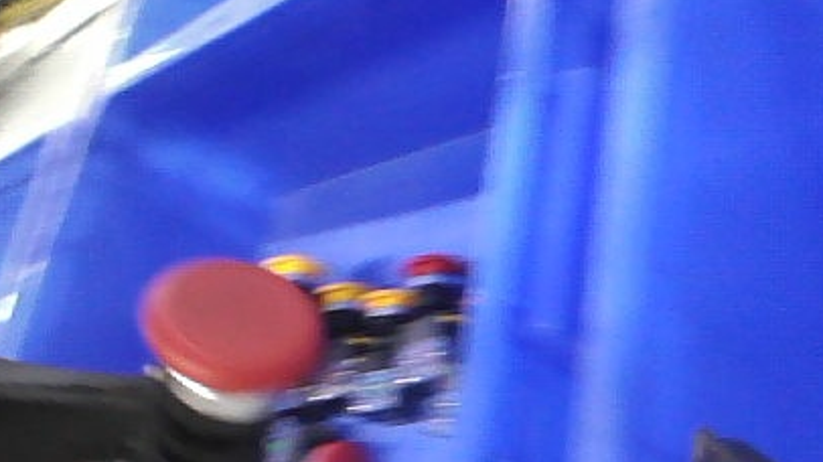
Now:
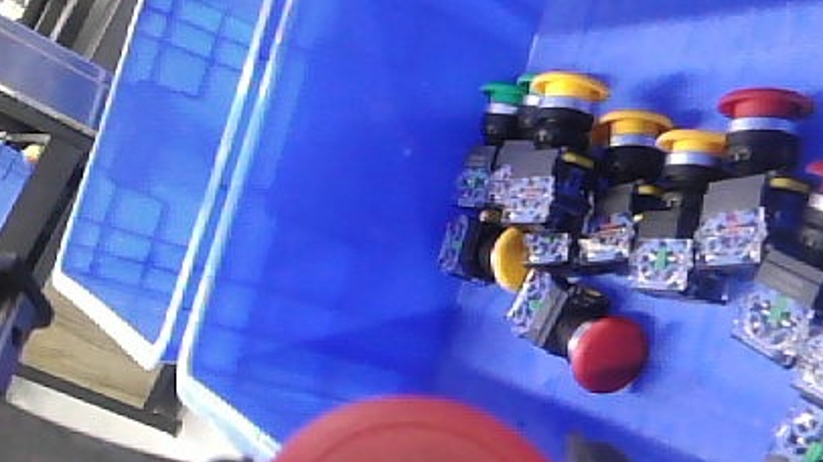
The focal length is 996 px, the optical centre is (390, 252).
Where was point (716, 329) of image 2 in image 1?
[417, 438]
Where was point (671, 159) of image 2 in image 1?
[372, 313]
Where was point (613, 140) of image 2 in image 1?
[325, 307]
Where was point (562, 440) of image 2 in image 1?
out of view
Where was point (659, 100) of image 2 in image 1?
[365, 278]
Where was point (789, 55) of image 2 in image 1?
[451, 235]
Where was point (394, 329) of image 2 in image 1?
out of view
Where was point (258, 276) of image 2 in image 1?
hidden
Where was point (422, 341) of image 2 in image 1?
out of view
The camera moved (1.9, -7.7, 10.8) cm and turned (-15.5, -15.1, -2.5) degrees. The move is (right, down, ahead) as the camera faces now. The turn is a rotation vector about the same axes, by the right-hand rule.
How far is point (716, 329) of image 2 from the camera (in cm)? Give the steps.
Match in image 1: (417, 438)
Lens distortion: small
With the camera's turn undone = (417, 438) rotated by (15.5, 15.1, 2.5) degrees = (685, 174)
Disparity in y = 174 − 329 = -155 px
Pixels from centre = 174 − 252 = -78 px
Depth = (focal length × move down − pixels from centre × move ahead) / disparity = (996 × (-7.7) − (-78) × 10.8) / (-155) = (-7669.2 − (-842.4)) / (-155) = -6826.8 / (-155) = 44.0 cm
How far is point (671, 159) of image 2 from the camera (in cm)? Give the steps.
Match in image 1: (372, 313)
Lens distortion: small
With the camera's turn undone = (372, 313) rotated by (15.5, 15.1, 2.5) degrees = (647, 42)
Disparity in y = 42 − 159 = -117 px
Pixels from centre = 42 − 252 = -210 px
Depth = (focal length × move down − pixels from centre × move ahead) / disparity = (996 × (-7.7) − (-210) × 10.8) / (-117) = (-7669.2 − (-2268)) / (-117) = -5401.2 / (-117) = 46.2 cm
